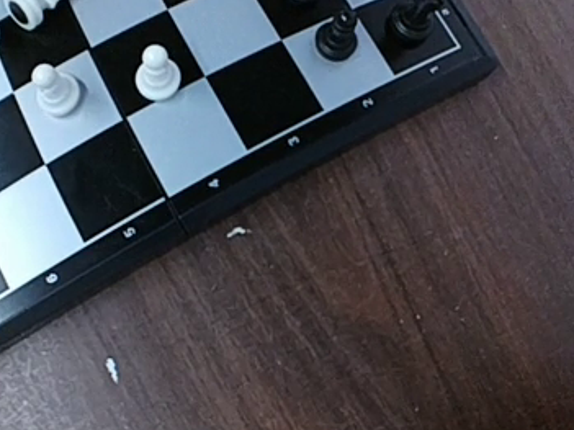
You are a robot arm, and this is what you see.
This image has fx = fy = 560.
estimated depth of the surface at <288, 146>: 195mm
the surface at <414, 339> distance to camera: 206mm
the surface at <334, 213> distance from the surface at <131, 409>: 105mm
the surface at <234, 71> camera range: 196mm
the surface at <131, 409> depth: 190mm
distance camera to the surface at <455, 318>: 209mm
